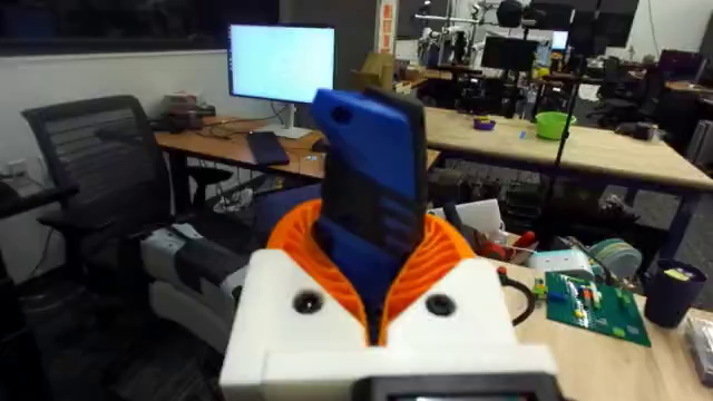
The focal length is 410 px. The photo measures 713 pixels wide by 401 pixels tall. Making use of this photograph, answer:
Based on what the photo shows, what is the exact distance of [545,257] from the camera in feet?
3.061

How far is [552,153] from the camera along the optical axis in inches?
81.67

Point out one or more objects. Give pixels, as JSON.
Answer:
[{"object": "barrel", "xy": [374, 156]}]

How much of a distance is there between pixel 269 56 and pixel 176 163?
798mm

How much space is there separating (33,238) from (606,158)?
111.37 inches

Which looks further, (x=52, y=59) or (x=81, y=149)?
(x=52, y=59)

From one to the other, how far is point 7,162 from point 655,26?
8053mm

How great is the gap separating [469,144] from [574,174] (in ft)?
1.707

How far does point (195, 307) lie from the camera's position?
48.2 centimetres

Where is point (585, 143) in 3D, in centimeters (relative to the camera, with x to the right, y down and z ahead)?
(127.1, -29.3, 231.1)

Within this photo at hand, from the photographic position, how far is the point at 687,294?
0.669m

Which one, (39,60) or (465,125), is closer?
(39,60)

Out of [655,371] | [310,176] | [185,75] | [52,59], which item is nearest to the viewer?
[655,371]

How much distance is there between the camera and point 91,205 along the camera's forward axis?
1.569m

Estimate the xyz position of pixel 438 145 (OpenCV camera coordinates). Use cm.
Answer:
(40.3, -25.9, 213.7)

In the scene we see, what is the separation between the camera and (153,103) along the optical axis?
2320 millimetres

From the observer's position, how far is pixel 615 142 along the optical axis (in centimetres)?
234.9

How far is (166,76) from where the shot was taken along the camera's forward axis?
2.373 m
